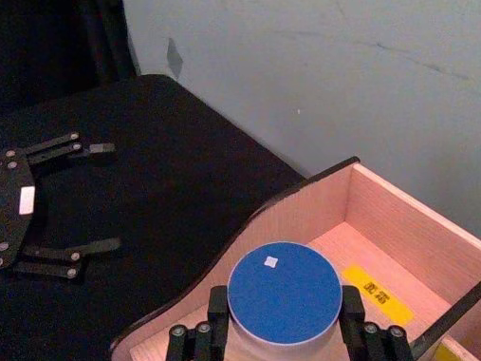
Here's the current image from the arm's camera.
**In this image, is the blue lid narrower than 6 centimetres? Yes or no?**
Yes

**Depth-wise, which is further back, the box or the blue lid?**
The box is the farther one.

